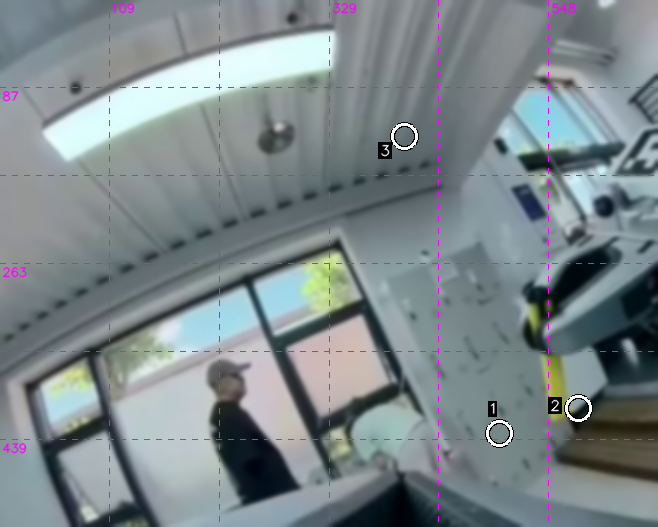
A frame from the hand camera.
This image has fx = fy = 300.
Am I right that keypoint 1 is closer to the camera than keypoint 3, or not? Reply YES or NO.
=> YES
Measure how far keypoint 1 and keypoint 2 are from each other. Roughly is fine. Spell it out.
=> ninety-one centimetres
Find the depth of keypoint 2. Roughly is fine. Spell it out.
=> two hundred one centimetres
